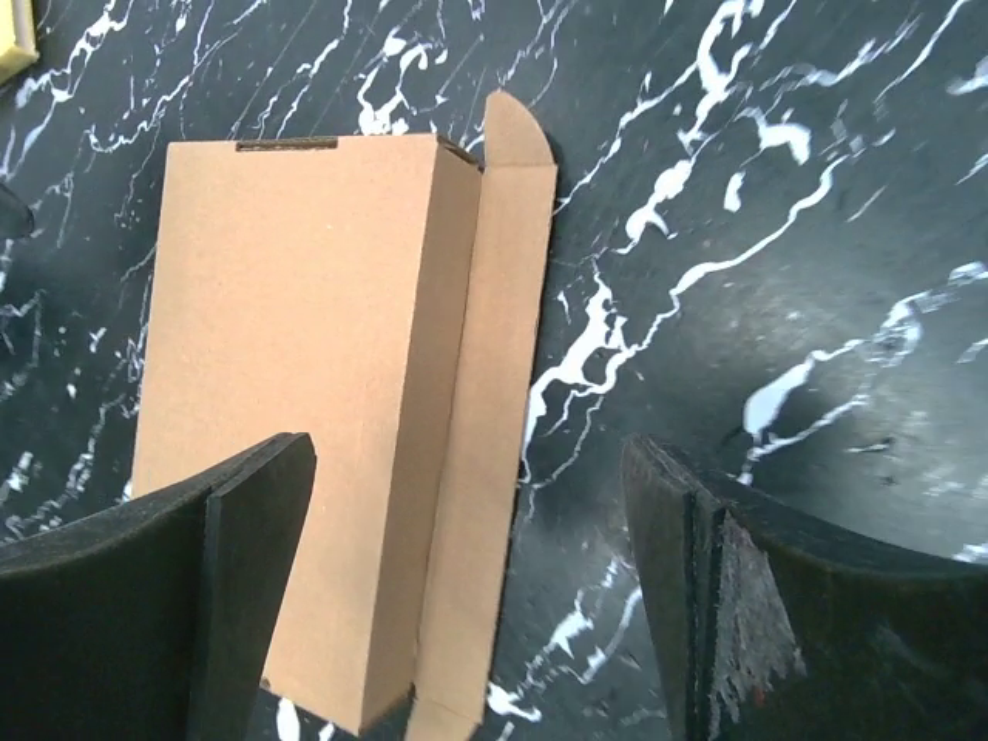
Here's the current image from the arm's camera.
paper box visible?
yep
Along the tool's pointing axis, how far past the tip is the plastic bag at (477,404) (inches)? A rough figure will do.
not visible
